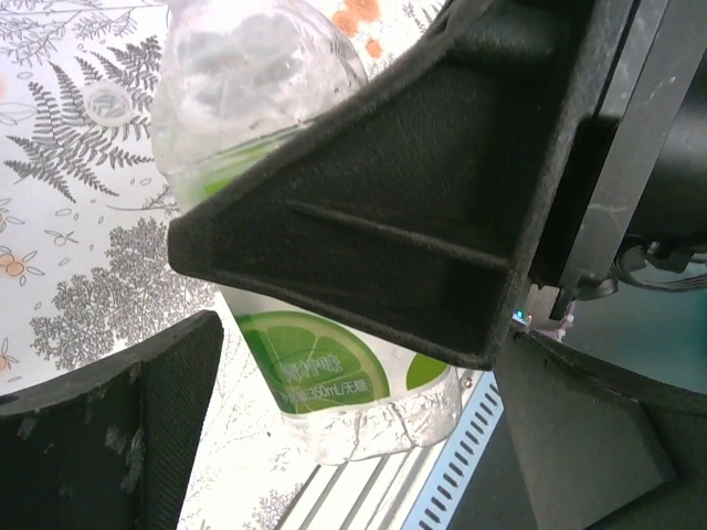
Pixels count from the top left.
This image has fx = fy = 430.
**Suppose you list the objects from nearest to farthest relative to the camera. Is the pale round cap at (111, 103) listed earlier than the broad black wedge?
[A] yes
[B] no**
[B]

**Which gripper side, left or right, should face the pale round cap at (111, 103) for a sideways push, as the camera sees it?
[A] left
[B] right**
[A]

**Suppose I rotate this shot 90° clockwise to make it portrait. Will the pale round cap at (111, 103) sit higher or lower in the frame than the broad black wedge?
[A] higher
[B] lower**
[A]

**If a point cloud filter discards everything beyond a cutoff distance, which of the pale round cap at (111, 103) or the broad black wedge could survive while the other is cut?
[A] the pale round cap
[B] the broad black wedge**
[B]

